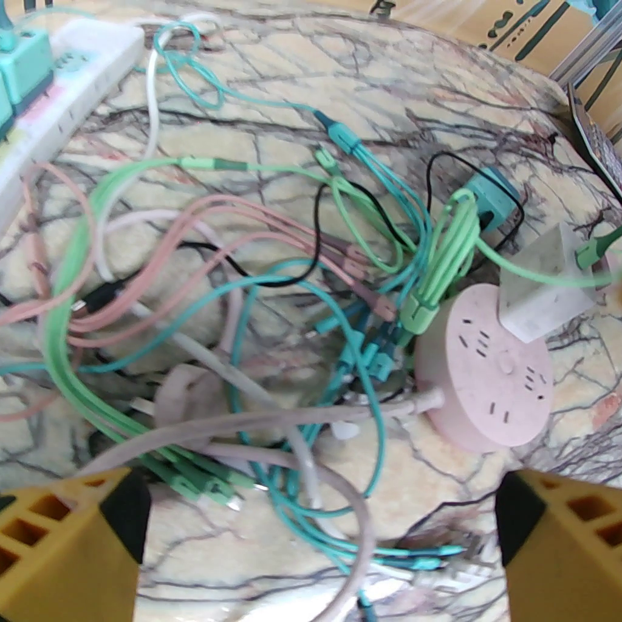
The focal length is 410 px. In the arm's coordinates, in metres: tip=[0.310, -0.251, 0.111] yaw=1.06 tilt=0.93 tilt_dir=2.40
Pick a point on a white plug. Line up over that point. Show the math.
White plug: pixel (533, 310)
Where the gripper would land: (245, 479)
Error right in the picture ≈ 0.149 m
Error up in the picture ≈ 0.084 m
Picture right, in the arm's axes = (cos(yaw), sin(yaw)) = (cos(1.06), sin(1.06)) = (0.489, 0.872)
Picture up, in the arm's axes = (-sin(yaw), cos(yaw)) = (-0.872, 0.489)
Move = error right * picture right + error up * picture up = 0.149 * (0.489, 0.872) + 0.084 * (-0.872, 0.489) = (0.000, 0.171) m
Target = tip + move = (0.310, -0.251) + (0.000, 0.171) = (0.310, -0.080) m
Length of the move = sqrt(0.000^2 + 0.171^2) = 0.171 m
Lined up to begin with (within 0.02 m)? 0.171 >= 0.02, so no
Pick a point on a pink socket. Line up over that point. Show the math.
Pink socket: pixel (495, 381)
Where the gripper would land: (245, 479)
Error right in the picture ≈ 0.131 m
Error up in the picture ≈ 0.047 m
Picture right, in the arm's axes = (cos(yaw), sin(yaw)) = (cos(1.06), sin(1.06)) = (0.489, 0.872)
Picture up, in the arm's axes = (-sin(yaw), cos(yaw)) = (-0.872, 0.489)
Move = error right * picture right + error up * picture up = 0.131 * (0.489, 0.872) + 0.047 * (-0.872, 0.489) = (0.023, 0.137) m
Target = tip + move = (0.310, -0.251) + (0.023, 0.137) = (0.333, -0.114) m
Length of the move = sqrt(0.023^2 + 0.137^2) = 0.139 m
Lined up to begin with (within 0.02 m)? 0.139 >= 0.02, so no
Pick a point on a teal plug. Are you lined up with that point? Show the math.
Teal plug: pixel (26, 68)
Where the gripper would land: (245, 479)
Error right in the picture ≈ -0.160 m
Error up in the picture ≈ 0.188 m
Picture right, in the arm's axes = (cos(yaw), sin(yaw)) = (cos(1.06), sin(1.06)) = (0.489, 0.872)
Picture up, in the arm's axes = (-sin(yaw), cos(yaw)) = (-0.872, 0.489)
Move = error right * picture right + error up * picture up = -0.160 * (0.489, 0.872) + 0.188 * (-0.872, 0.489) = (-0.242, -0.048) m
Target = tip + move = (0.310, -0.251) + (-0.242, -0.048) = (0.068, -0.299) m
Length of the move = sqrt((-0.242)^2 + (-0.048)^2) = 0.247 m
Lined up (within 0.02 m)? 0.247 >= 0.02, so no
